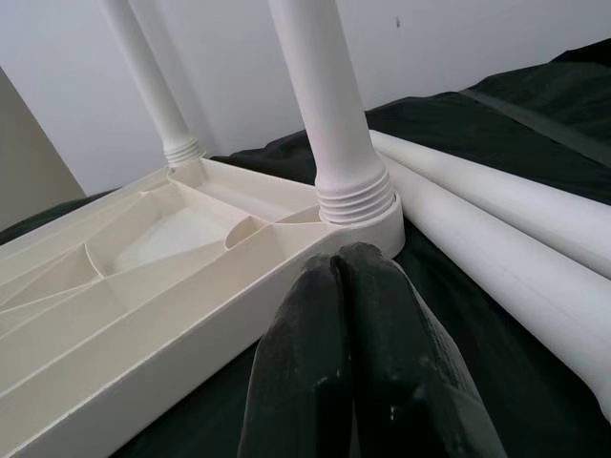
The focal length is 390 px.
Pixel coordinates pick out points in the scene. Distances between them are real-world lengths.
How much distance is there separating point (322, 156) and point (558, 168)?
18.0 cm

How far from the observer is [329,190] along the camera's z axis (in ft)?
0.706

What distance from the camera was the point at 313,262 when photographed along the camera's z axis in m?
0.087

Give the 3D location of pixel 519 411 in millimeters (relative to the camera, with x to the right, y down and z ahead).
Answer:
(81, 71, 143)

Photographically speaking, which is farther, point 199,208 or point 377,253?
point 199,208

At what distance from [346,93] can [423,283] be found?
0.111m

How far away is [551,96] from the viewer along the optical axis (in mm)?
378

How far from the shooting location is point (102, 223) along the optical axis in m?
0.394

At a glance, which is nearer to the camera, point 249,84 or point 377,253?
point 377,253

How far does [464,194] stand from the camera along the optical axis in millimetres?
247

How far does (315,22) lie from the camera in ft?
0.571

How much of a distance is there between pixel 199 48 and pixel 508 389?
0.499 meters

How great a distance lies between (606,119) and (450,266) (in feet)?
0.684

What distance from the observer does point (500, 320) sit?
0.180m

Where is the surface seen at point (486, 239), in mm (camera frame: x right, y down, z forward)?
(92, 9, 193)

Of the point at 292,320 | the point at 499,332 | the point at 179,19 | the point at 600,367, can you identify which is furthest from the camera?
the point at 179,19

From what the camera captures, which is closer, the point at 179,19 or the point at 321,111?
the point at 321,111

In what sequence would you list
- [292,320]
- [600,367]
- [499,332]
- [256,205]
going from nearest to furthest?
[292,320]
[600,367]
[499,332]
[256,205]

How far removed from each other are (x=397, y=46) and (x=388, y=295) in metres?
0.492

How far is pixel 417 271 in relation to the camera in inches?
8.83

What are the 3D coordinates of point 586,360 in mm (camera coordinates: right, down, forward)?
(99, 49, 134)

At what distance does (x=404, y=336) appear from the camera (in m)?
0.060

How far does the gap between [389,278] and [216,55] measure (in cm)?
50.0
